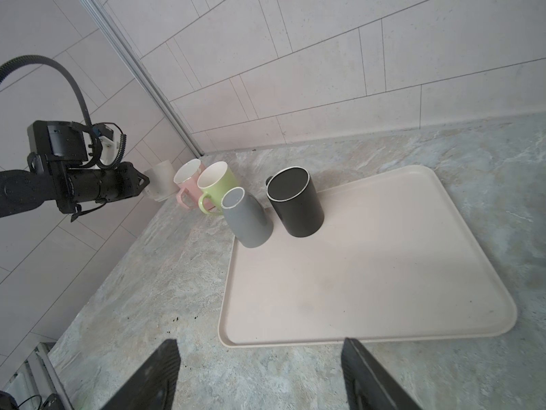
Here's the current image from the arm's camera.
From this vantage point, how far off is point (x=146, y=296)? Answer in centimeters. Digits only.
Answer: 51.1
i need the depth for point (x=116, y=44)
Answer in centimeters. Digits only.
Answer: 68.2
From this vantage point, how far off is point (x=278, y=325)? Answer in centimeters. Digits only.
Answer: 34.6
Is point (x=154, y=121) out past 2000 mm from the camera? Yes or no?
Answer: No
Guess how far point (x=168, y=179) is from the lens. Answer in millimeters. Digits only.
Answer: 559
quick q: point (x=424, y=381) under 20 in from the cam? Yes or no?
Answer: Yes
